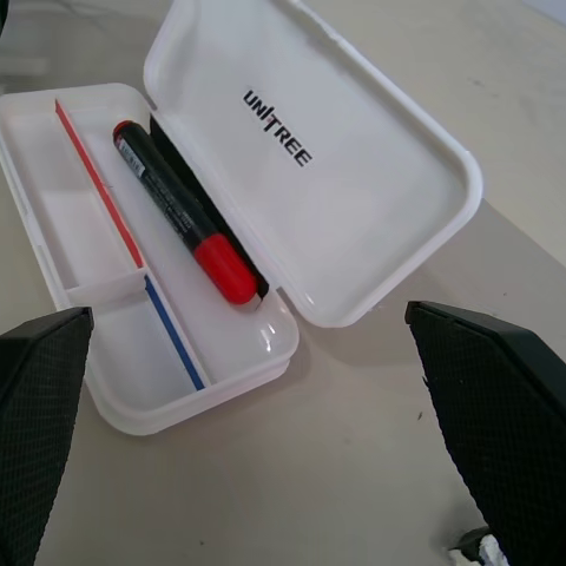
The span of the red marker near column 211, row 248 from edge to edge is 1.5 cm.
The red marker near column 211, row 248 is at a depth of 20.9 cm.
